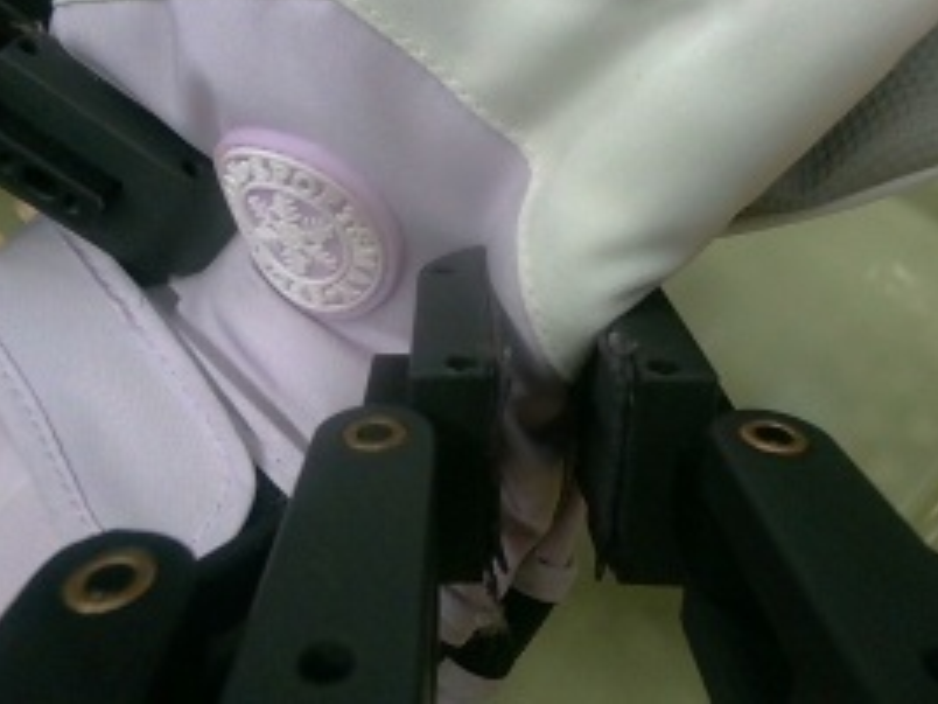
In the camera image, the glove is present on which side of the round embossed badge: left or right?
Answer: right
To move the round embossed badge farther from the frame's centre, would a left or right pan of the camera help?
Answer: right
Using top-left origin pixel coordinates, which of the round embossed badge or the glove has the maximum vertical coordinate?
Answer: the round embossed badge
